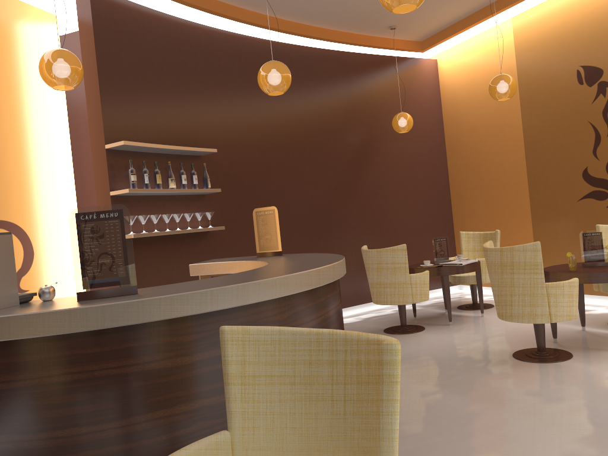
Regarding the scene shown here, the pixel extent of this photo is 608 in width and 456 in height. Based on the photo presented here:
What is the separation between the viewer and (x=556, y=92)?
674 cm

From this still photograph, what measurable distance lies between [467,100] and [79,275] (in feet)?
23.2

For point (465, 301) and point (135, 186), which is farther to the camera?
point (465, 301)

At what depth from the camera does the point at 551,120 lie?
6.83 metres

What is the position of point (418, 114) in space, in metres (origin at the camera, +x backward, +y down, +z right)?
(-8.35, -1.79, 1.81)

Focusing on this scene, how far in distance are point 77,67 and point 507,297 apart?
12.4 ft

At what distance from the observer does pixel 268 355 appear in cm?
180

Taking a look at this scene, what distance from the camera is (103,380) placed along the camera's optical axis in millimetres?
2166

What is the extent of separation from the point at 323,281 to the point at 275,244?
1565 millimetres

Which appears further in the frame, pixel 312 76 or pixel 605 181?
pixel 312 76

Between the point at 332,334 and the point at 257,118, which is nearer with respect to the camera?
the point at 332,334

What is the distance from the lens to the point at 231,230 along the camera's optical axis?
6.30m

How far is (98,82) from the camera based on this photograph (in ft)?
16.3

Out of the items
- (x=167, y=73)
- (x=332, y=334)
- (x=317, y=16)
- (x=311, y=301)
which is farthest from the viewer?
(x=317, y=16)

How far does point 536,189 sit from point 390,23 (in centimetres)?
303

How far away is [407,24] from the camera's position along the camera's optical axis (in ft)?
24.4

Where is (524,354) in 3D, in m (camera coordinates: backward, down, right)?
(-4.62, 1.11, 1.94)

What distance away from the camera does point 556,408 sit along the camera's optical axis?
3.37 m

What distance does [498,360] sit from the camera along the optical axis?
15.0ft

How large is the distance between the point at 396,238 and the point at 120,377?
627 cm

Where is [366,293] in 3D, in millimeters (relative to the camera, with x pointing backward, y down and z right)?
(-7696, 959, 916)

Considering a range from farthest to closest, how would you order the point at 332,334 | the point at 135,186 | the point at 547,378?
the point at 135,186
the point at 547,378
the point at 332,334

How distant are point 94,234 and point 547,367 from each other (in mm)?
3616
